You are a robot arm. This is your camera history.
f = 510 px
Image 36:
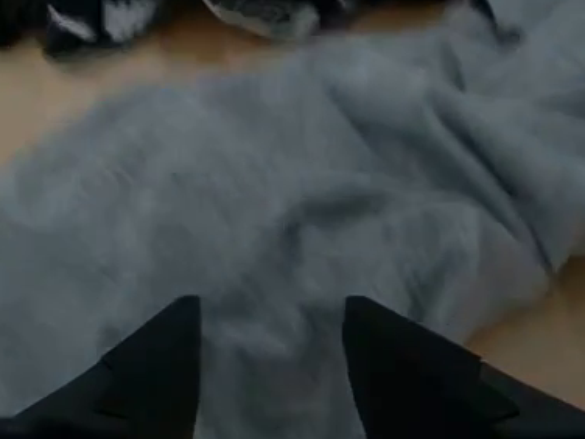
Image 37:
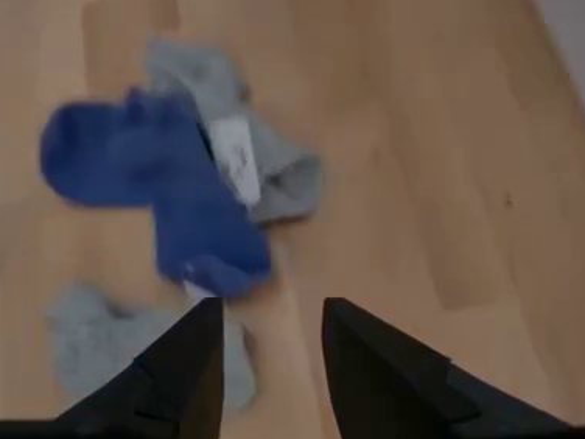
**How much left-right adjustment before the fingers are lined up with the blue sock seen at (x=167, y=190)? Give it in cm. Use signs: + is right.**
-5.0

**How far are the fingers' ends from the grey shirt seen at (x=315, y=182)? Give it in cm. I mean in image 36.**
11.1

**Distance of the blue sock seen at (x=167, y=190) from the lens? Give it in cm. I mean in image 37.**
35.5

